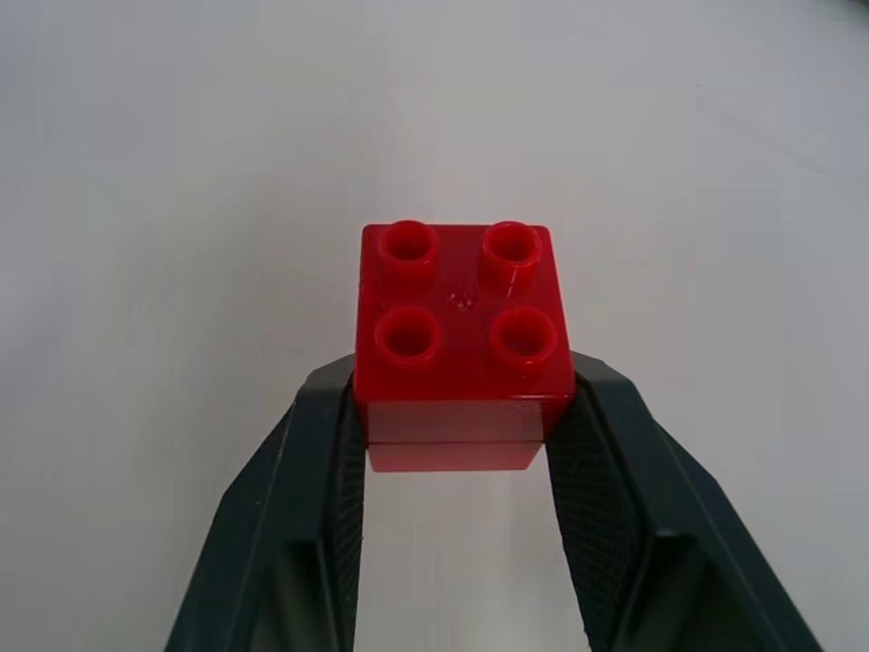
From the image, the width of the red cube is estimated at 3 cm.
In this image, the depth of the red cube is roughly 8 cm.
